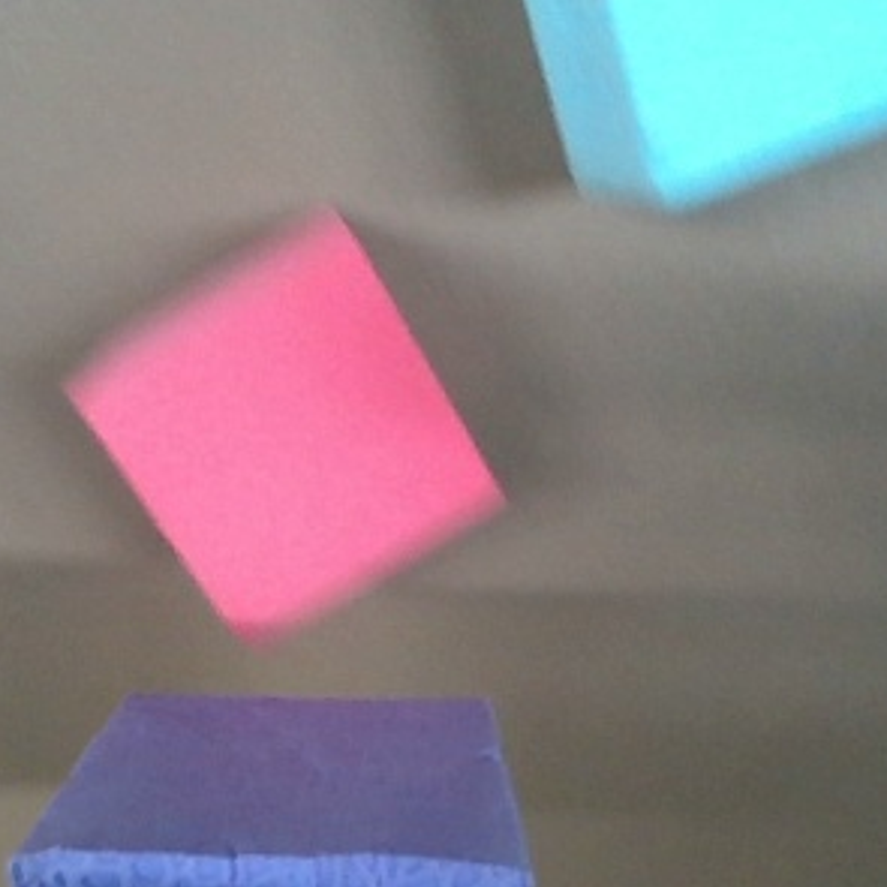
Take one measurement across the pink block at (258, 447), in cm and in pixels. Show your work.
Physical size ≈ 5.8 cm
Endpoints: (150, 511), (420, 352)
Apparent size = √((420 - 150)² + (511 - 352)²) = 313 px
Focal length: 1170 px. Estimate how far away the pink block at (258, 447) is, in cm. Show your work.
Depth = focal length × physical size / apparent size = 1170 × 5.8 / 313 = 21.7 cm
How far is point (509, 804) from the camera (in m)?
0.151
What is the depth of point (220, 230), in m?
0.259
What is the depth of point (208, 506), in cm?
21.8
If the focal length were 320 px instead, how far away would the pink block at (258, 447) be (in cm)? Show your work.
Depth = focal length × physical size / apparent size = 320 × 5.8 / 313 = 5.9 cm
